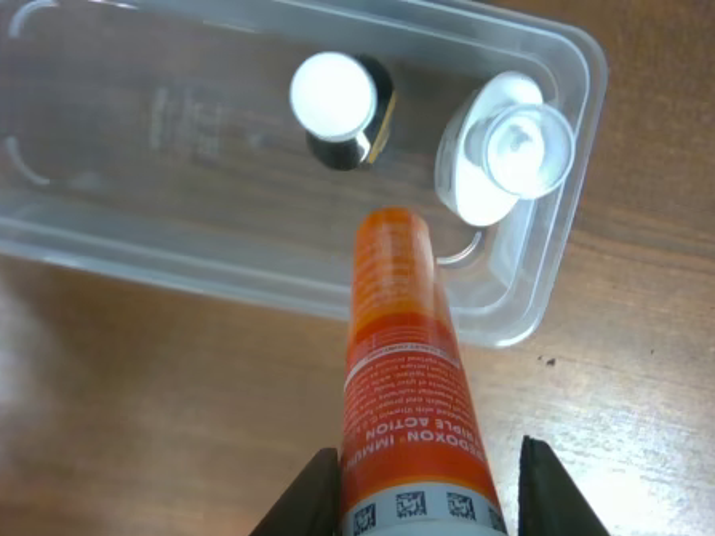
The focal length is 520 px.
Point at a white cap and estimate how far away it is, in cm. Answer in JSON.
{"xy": [331, 85], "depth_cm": 18.8}
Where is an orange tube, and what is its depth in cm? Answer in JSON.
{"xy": [416, 479], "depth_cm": 7.7}
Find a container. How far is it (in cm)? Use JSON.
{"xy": [104, 157], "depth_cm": 30.7}
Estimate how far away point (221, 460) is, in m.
0.354
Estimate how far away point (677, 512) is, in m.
0.361
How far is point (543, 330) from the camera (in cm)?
33.0
